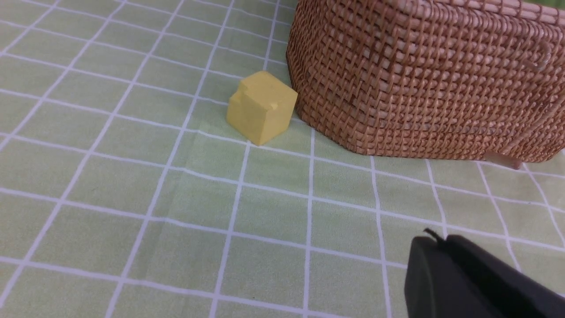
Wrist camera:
Depth comparison between the spot at pixel (453, 119) and the spot at pixel (352, 296): which is farther?
the spot at pixel (453, 119)
Distance from the spot at pixel (377, 30) to the spot at pixel (283, 86)?
0.072 m
From where the camera sits, does the spot at pixel (377, 30) lie nearer than the spot at pixel (232, 123)?
yes
